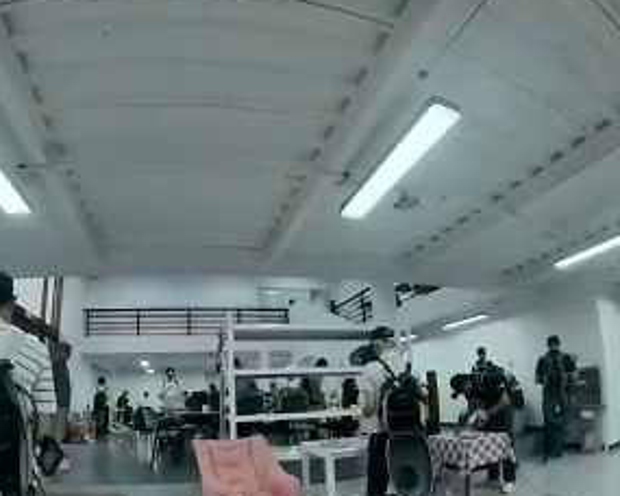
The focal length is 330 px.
(1) Compute the norm of the vector from the point at 62,105 to the point at 436,253. (in m) A rough figure will do. Use a full sentence.
Solution: A string stretched from the point at 62,105 to the point at 436,253 would measure 3.9 m.
(2) Estimate how far from the lens the point at 62,105 is. (in m) A rough figure will do. Use a full sentence.
Solution: The camera's distance to the point at 62,105 comes out to 1.7 m.
(3) Estimate the camera's range to the point at 342,138. (in m) A rough figure will do. Use a full sentence.
Solution: The point at 342,138 is at a depth of 2.3 m.
(4) How far away does the point at 188,166 sit from the point where this was shot in m? A rough figure will do. Use a full sentence.
Solution: Along the camera's viewing axis, the point at 188,166 is 2.5 m out.
